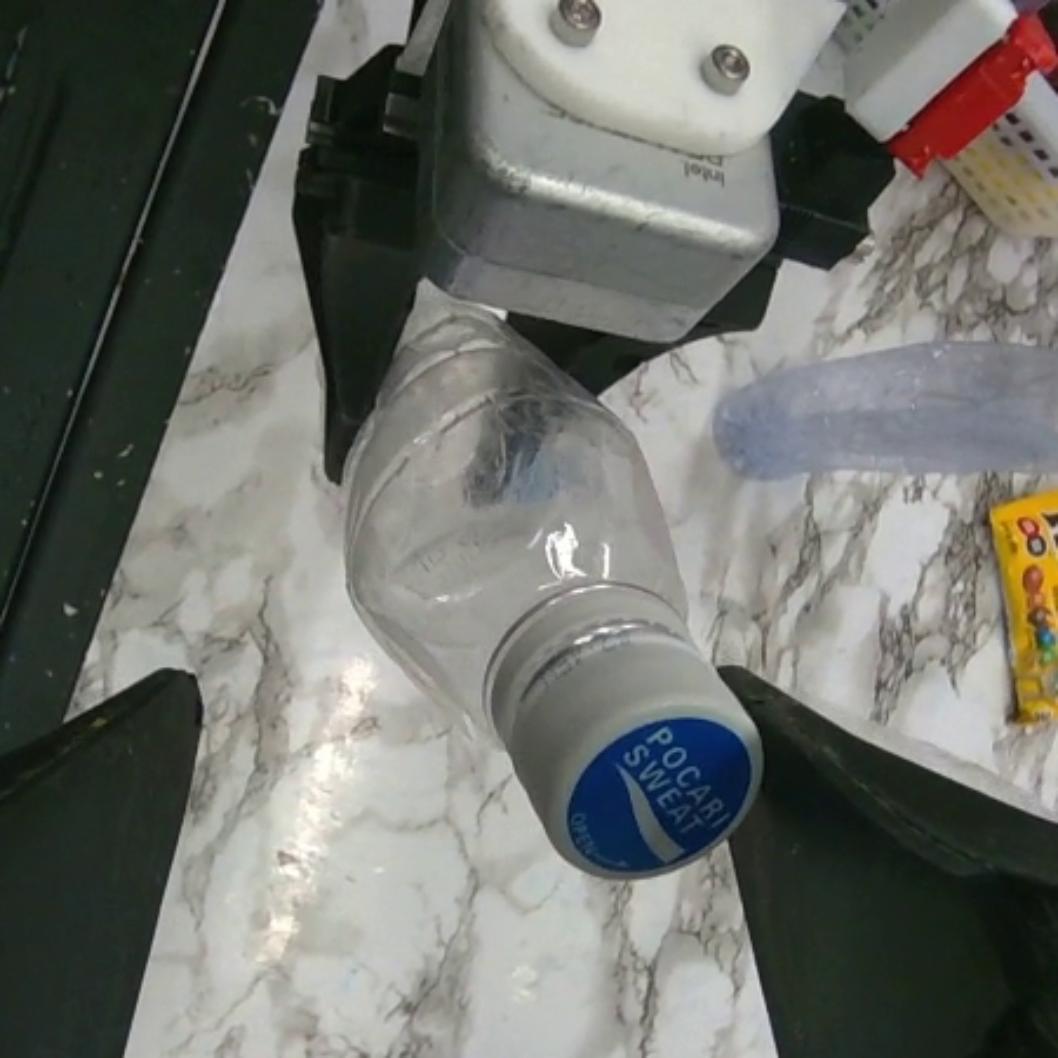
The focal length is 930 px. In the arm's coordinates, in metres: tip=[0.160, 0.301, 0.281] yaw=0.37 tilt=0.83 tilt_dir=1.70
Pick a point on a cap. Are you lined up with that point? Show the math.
Cap: pixel (633, 751)
Where the gripper would land, going straight down: (448, 691)
Error right in the picture ≈ 0.013 m
Error up in the picture ≈ 0.000 m
Picture right, in the arm's axes = (cos(yaw), sin(yaw)) = (cos(0.37), sin(0.37)) = (0.932, 0.362)
Picture up, in the arm's axes = (-sin(yaw), cos(yaw)) = (-0.362, 0.932)
Move = error right · picture right + error up · picture up = 0.013 · (0.932, 0.362) + 0.000 · (-0.362, 0.932) = (0.012, 0.005) m
Target = tip + move = (0.160, 0.301) + (0.012, 0.005) = (0.172, 0.306) m
Distance to move = √(0.012² + 0.005²) = 0.013 m
Lined up (within 0.02 m)? 0.013 < 0.02, so yes
